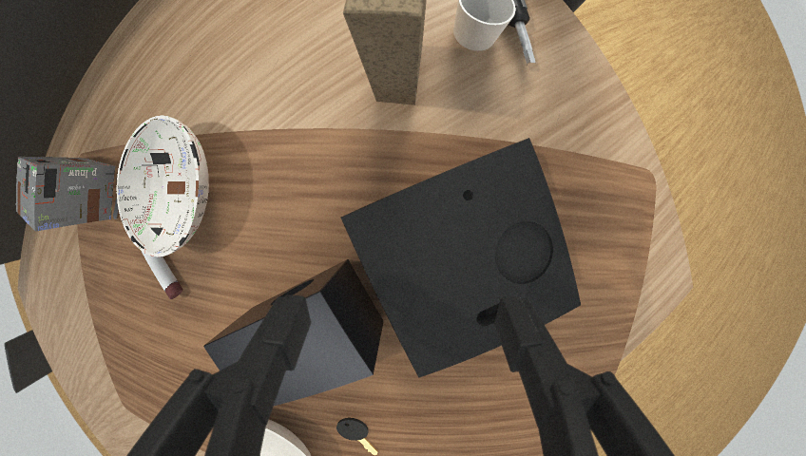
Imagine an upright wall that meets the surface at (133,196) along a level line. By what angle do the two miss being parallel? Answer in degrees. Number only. 29
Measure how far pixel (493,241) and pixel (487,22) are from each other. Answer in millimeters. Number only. 150
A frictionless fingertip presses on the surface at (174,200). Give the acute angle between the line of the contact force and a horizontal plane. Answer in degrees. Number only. 90
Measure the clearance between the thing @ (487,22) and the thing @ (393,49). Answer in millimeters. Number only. 23
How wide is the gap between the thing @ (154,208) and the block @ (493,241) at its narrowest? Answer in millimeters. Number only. 97
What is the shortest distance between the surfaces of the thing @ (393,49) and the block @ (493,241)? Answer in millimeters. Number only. 48
